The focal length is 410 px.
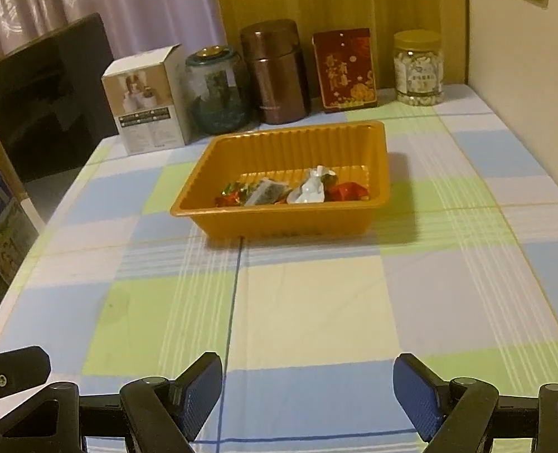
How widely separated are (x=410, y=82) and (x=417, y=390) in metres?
0.764

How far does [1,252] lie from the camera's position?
0.948 meters

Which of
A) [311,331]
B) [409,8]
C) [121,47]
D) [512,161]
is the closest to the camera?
[311,331]

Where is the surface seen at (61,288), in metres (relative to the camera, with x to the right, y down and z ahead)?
(-0.319, 0.084, 0.544)

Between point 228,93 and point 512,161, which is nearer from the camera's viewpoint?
point 512,161

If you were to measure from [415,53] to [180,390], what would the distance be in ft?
2.544

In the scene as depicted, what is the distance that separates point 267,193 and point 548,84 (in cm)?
45.6

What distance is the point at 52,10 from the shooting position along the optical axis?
55.37 inches

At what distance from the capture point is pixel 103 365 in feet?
1.407

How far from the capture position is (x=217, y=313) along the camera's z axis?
1.515 feet

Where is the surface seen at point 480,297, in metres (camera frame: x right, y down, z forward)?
(0.214, 0.074, 0.402)

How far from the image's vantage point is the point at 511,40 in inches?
23.22

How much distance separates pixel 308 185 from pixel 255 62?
1.069 ft

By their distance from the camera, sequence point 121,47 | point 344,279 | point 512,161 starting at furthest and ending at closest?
point 121,47 > point 512,161 > point 344,279

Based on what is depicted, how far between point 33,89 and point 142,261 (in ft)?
2.326

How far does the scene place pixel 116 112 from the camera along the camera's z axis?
76.8cm

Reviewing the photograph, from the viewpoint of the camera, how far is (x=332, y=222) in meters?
0.503

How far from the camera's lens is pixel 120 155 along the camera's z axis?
0.845m

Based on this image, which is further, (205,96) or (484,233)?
(205,96)

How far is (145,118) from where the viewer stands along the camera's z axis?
774mm

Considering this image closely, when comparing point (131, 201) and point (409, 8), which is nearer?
point (131, 201)

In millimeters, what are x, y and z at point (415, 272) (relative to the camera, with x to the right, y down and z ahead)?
(154, 51, 451)

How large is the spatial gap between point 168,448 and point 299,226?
1.499ft
